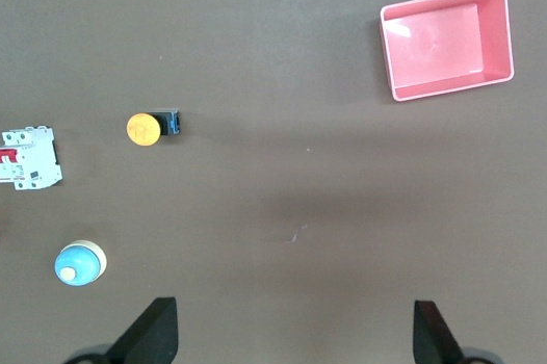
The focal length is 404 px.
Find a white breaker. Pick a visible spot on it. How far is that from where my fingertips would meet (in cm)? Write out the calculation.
Where the fingertips would meet: at (299, 310), depth ~ 16.4 cm
White breaker: at (27, 158), depth ~ 50.3 cm
Forward = object depth - fingertip depth = 50.3 - 16.4 = 33.9 cm
Right of the fingertips ~ -36.6 cm
Down from the fingertips ~ -6.6 cm
Straight-line distance = sqrt(forward**2 + right**2 + down**2) = sqrt(33.9**2 + (-36.6)**2 + (-6.6)**2) = 50.3 cm
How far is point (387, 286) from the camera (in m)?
0.610
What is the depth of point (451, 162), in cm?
56.7
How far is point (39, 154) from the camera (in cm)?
52.1
